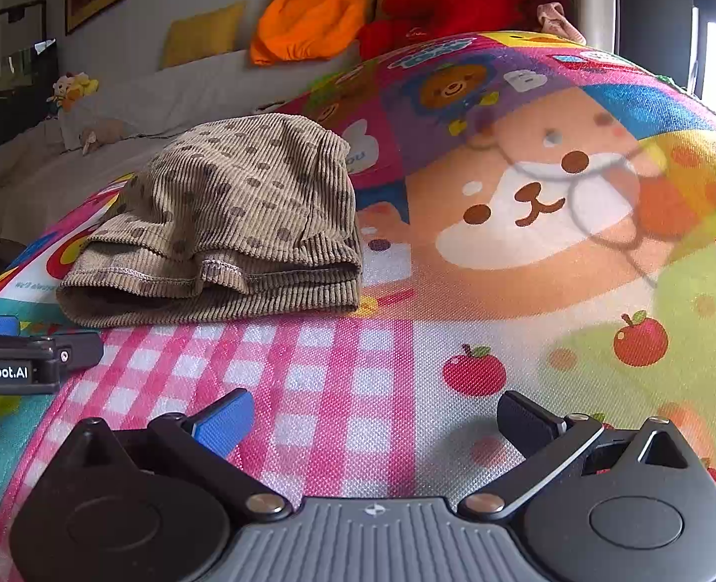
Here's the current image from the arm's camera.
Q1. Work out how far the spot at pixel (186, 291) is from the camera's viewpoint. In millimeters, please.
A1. 199

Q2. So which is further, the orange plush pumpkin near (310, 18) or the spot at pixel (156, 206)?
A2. orange plush pumpkin near (310, 18)

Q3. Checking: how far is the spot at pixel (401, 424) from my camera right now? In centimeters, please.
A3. 14.1

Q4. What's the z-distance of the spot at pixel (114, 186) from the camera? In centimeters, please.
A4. 50.2

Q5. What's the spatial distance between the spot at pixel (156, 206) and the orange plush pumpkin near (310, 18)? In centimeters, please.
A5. 103.4

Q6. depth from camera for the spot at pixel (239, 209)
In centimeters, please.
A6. 20.9

